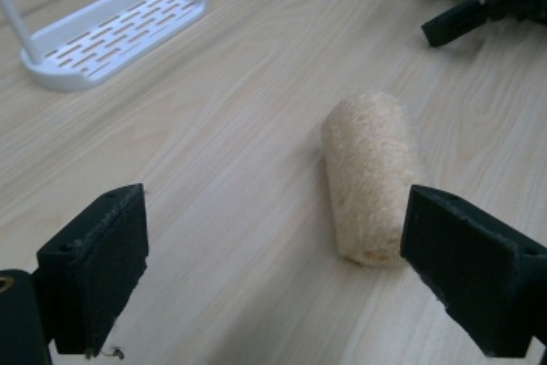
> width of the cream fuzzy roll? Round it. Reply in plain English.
Side to side, the width of the cream fuzzy roll is about 4 cm.
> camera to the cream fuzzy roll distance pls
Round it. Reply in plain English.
From the look of it, the cream fuzzy roll is 15 cm from the camera.
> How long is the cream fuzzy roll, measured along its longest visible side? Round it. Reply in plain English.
The estimated length of the cream fuzzy roll is 8 cm.
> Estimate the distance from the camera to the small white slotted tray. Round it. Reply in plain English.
The photo places the small white slotted tray at a depth of 26 cm.
